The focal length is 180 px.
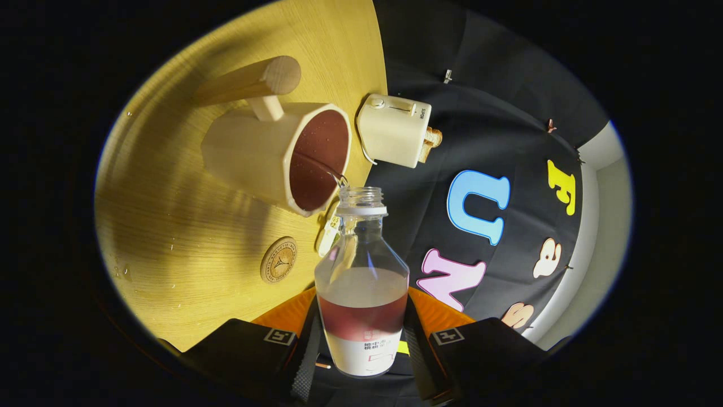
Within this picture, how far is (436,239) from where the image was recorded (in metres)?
0.688

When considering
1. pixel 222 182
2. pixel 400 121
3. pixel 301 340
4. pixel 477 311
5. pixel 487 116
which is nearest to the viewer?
pixel 301 340

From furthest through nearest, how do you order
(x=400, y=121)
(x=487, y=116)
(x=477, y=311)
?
(x=487, y=116) → (x=477, y=311) → (x=400, y=121)

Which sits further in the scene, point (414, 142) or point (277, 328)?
point (414, 142)

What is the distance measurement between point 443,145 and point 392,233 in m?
0.506

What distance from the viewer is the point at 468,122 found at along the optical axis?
0.746 metres

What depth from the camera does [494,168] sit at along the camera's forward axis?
27.57 inches

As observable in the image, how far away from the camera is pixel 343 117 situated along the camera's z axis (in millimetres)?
112

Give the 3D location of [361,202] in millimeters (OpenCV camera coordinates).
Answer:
(-3, -5, 109)

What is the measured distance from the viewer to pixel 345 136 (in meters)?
0.132

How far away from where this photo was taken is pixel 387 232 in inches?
28.08

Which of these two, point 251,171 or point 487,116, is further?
point 487,116

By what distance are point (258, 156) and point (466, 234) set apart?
0.768m

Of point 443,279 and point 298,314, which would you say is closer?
point 298,314

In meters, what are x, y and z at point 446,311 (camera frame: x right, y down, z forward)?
(0.050, 0.072, 0.092)

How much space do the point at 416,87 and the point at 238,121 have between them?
1.046 metres

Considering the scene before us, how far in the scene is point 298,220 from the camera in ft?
0.940

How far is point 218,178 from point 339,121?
11.5 cm

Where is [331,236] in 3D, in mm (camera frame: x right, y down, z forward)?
(-73, 61, 381)

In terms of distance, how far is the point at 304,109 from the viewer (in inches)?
3.23

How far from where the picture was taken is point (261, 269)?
0.211 meters

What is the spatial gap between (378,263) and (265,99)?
0.393 ft

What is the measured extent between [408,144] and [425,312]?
401 millimetres
